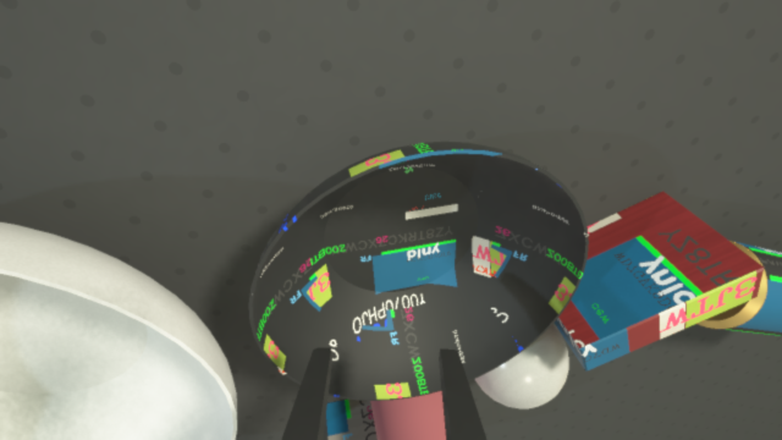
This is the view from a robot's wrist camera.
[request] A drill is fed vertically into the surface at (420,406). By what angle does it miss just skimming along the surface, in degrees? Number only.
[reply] 0
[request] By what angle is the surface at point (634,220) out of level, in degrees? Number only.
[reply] 90
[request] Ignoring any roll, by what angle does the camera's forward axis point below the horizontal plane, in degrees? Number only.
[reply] 51
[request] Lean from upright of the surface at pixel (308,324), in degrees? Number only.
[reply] 36
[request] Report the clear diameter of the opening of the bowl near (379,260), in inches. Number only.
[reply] 5.5
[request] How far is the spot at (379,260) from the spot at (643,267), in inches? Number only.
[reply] 5.1
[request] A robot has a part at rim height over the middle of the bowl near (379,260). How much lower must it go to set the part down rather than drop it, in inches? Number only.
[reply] 1.8
